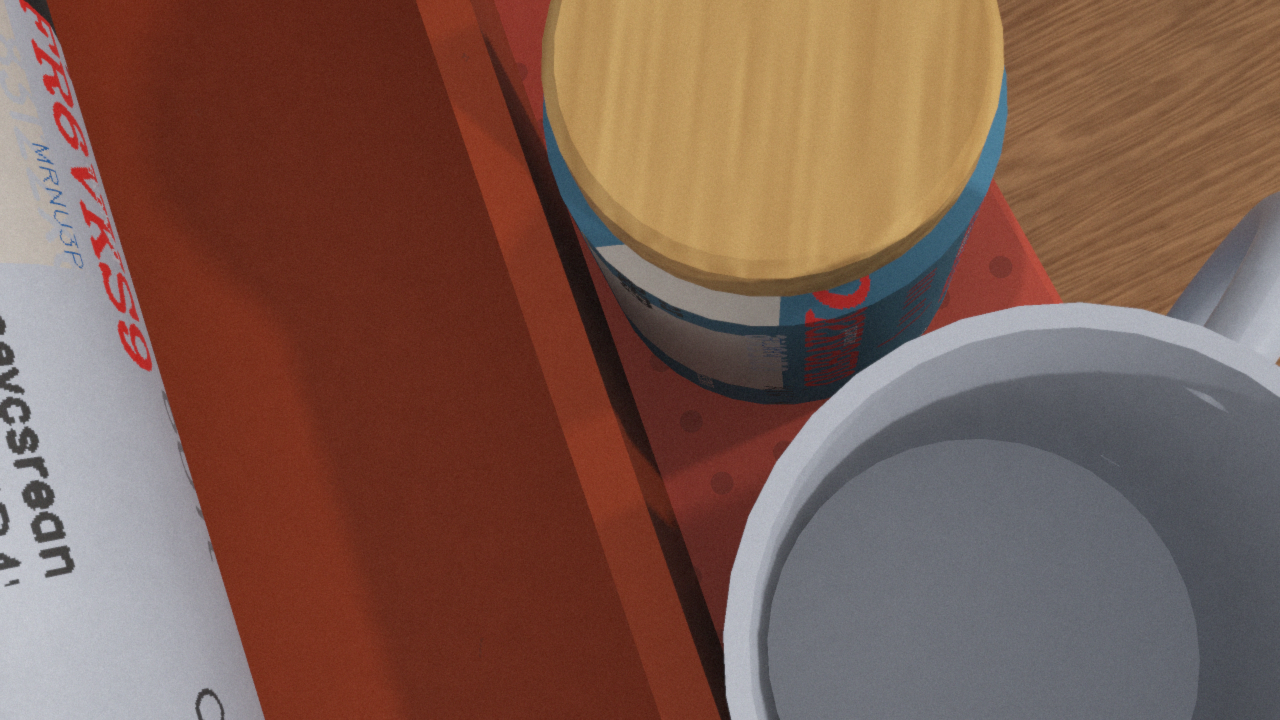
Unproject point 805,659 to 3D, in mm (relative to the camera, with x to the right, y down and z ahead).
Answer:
(30, 54, 292)

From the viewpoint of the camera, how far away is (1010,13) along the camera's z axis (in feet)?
3.125

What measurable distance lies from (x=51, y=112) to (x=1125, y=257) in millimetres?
787

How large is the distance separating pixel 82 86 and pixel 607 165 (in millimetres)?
161

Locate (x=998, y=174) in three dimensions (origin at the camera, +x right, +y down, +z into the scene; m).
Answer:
(0.207, -0.107, 0.936)

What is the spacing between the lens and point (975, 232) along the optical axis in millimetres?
307

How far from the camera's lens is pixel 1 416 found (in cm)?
19.1

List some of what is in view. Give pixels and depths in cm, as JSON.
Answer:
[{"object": "jar", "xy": [774, 173], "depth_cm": 20.9}]

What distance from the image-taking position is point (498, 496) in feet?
0.997

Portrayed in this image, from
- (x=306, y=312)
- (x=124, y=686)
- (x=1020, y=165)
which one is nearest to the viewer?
(x=124, y=686)

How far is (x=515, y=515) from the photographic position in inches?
11.93

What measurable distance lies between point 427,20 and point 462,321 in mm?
79

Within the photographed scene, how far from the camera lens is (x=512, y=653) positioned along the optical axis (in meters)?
0.299

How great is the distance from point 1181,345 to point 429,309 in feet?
0.524

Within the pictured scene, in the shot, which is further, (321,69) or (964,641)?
(321,69)

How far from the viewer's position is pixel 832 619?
293 mm

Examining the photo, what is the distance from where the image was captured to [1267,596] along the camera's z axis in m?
0.240

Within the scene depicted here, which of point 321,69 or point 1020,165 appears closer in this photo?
point 321,69
